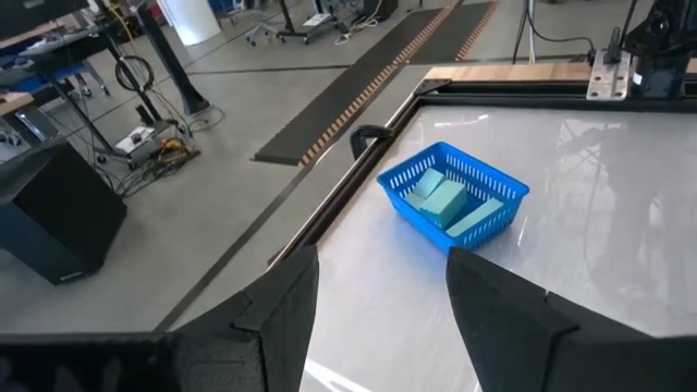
Prompt: From the wrist camera's view, which side of the teal block near <441, 206> faces away from the gripper: right or left?
(A) right
(B) left
Response: (A) right

Prompt: Would a gripper nudging the blue bin near <490, 184> straight to the image's vertical midline push it right or left?
(A) right
(B) left
Response: (B) left

